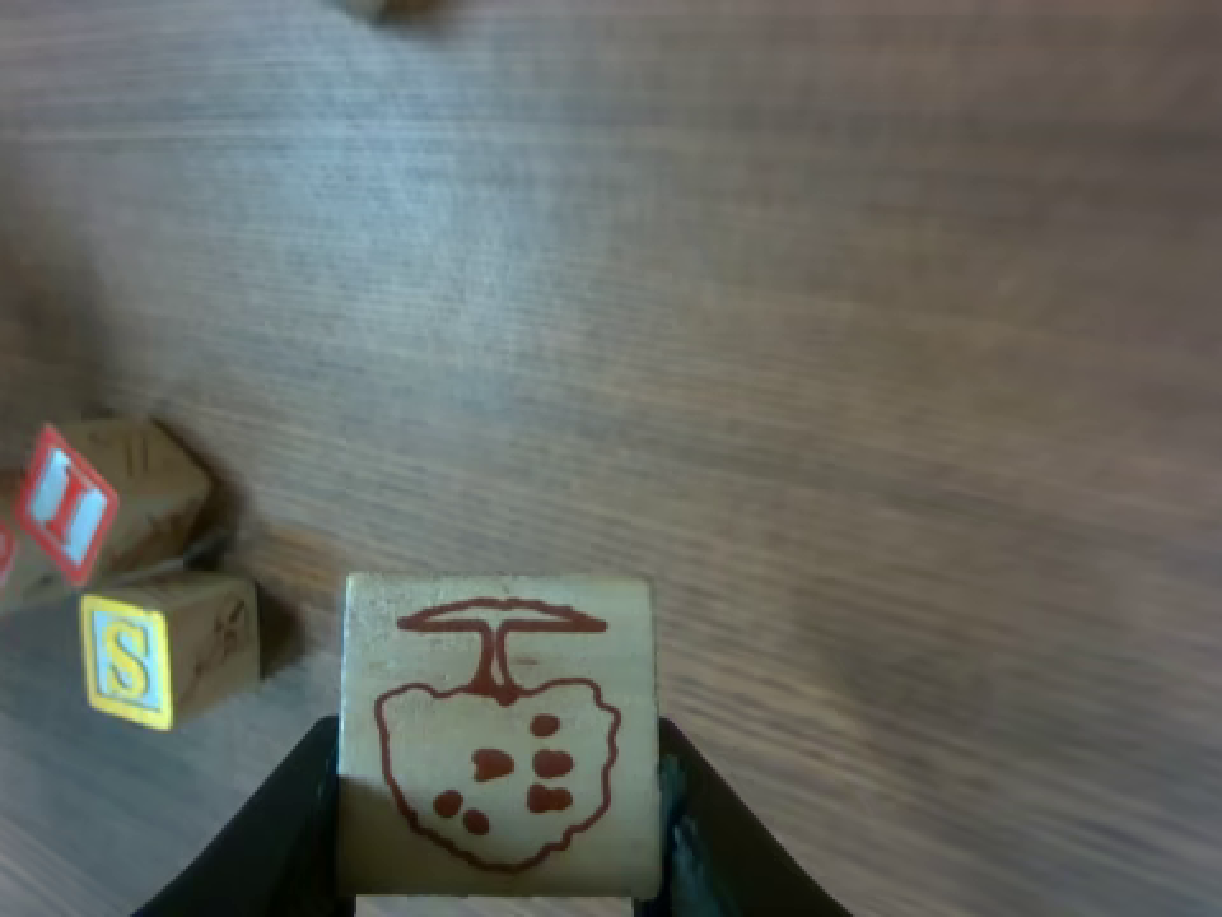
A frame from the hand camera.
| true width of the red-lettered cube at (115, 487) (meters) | 0.047 |
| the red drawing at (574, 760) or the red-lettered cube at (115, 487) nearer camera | red drawing |
